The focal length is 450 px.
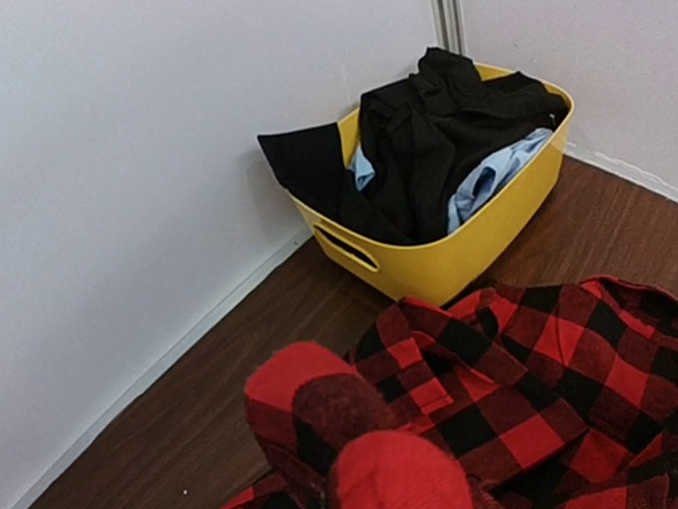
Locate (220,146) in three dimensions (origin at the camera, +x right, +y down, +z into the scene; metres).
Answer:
(-0.123, -0.114, 0.452)

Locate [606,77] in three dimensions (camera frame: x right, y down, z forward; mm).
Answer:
(338, -232, 477)

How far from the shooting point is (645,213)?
0.452m

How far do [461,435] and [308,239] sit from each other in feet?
1.017

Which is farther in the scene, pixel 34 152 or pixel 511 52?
pixel 511 52

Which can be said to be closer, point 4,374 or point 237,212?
point 4,374

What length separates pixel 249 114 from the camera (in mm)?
460

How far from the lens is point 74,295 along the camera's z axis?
39.5 centimetres

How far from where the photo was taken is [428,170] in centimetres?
43.3

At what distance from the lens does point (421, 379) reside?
1.083 feet

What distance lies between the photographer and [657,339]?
34.2 cm

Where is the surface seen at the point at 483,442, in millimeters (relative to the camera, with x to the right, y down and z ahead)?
(115, 148, 323)

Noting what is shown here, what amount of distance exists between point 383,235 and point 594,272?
0.227 meters

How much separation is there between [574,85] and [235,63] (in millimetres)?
433

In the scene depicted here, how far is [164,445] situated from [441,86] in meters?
0.506

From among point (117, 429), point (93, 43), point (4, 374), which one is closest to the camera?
point (93, 43)

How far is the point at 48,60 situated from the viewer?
299mm

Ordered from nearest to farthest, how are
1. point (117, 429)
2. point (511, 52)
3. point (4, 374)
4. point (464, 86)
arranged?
point (4, 374) → point (117, 429) → point (464, 86) → point (511, 52)

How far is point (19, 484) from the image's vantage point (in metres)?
0.401

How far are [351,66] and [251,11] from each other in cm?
15.8

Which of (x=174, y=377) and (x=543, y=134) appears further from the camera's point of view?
(x=174, y=377)

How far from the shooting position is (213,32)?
0.393 m

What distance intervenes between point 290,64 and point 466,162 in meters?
0.220
